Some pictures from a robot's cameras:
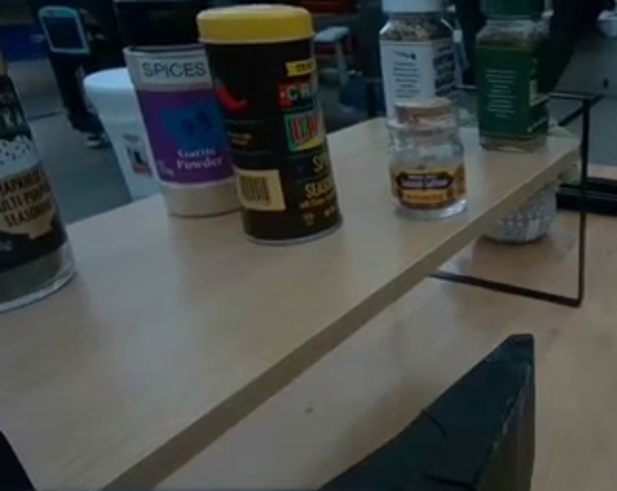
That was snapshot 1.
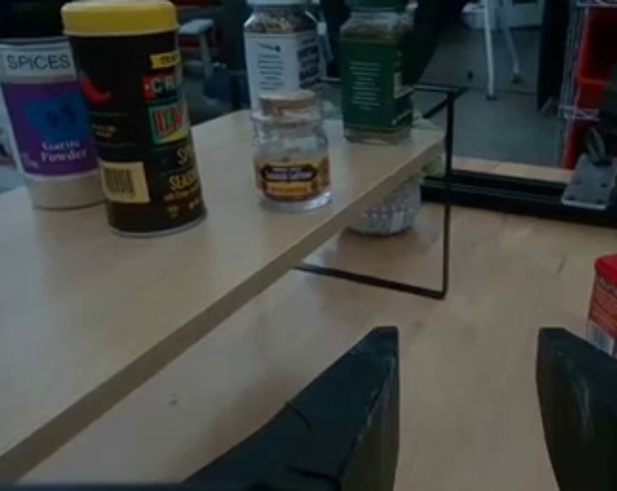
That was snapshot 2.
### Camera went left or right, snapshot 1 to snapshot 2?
Right.

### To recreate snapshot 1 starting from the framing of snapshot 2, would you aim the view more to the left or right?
Left.

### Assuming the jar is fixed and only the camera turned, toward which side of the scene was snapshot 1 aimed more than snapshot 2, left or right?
Left.

